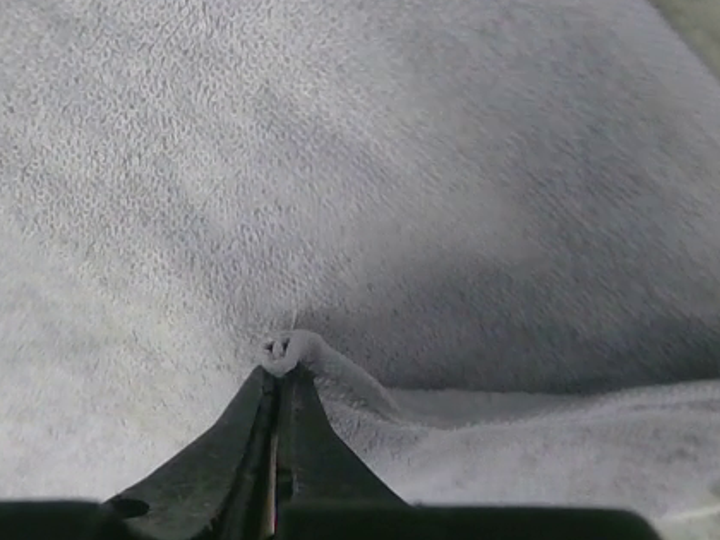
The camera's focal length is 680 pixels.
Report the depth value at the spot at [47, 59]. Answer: The distance between the lens and the spot at [47, 59] is 12.5 centimeters.
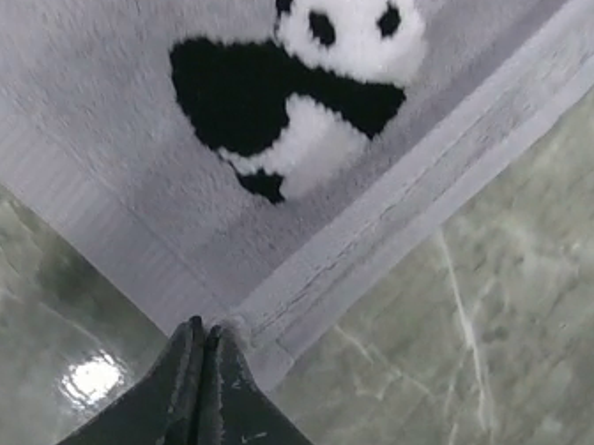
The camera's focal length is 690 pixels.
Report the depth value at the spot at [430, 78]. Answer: The distance between the lens and the spot at [430, 78] is 19.9 centimeters.
